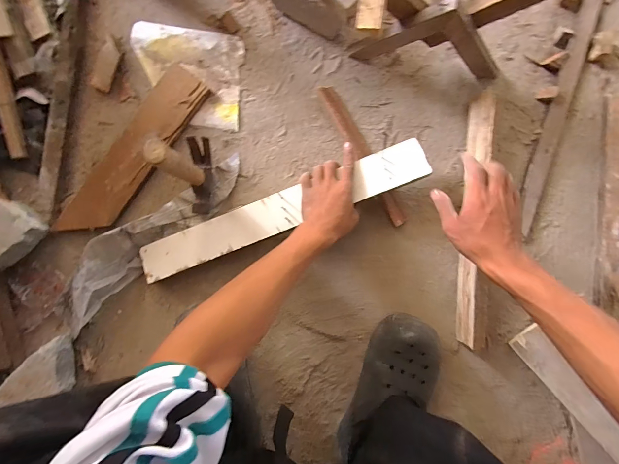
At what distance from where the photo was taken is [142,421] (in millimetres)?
197

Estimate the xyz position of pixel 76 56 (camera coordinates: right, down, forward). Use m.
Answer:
(-0.420, -0.315, 0.557)

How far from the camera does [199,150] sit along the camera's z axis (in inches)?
21.24

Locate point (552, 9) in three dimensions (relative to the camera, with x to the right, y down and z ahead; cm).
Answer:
(43.6, -40.0, 55.5)

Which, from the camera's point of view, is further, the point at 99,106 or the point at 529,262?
the point at 99,106

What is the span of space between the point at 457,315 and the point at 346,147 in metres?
0.347

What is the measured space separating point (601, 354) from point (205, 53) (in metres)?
0.694

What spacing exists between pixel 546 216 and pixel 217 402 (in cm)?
59.6

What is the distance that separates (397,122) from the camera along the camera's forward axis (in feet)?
1.831

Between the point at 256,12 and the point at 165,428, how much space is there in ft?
2.124

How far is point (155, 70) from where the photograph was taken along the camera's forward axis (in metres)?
0.570

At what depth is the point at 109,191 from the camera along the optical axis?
1.813 ft

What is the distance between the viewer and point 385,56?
0.563m

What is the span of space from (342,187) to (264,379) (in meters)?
0.365

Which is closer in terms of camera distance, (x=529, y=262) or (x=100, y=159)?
(x=529, y=262)

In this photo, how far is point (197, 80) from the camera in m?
0.559

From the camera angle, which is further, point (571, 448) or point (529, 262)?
point (571, 448)

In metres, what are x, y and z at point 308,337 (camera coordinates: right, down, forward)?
(-0.001, 0.187, 0.551)

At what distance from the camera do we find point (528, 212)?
534 millimetres

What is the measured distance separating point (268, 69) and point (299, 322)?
46.3cm

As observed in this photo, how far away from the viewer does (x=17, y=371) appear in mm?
494
